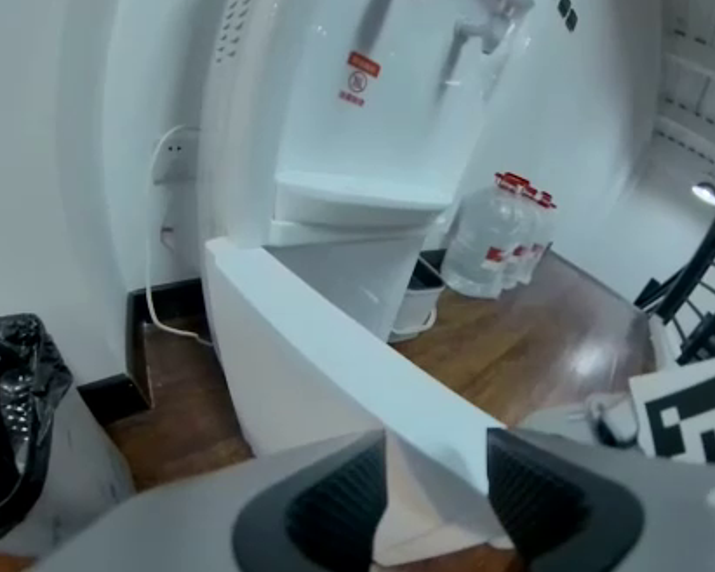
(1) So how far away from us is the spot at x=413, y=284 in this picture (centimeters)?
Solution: The spot at x=413, y=284 sits about 72.6 cm away.
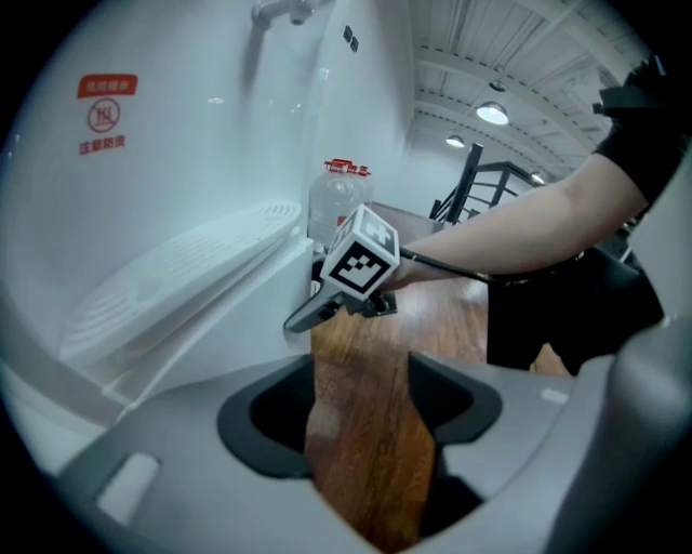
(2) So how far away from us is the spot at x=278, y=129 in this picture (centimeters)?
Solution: The spot at x=278, y=129 sits about 12.5 cm away.
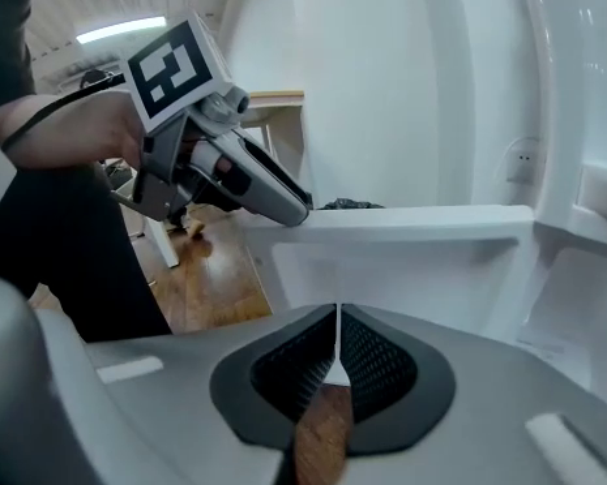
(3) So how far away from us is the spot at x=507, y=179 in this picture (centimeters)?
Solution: The spot at x=507, y=179 sits about 31.2 cm away.
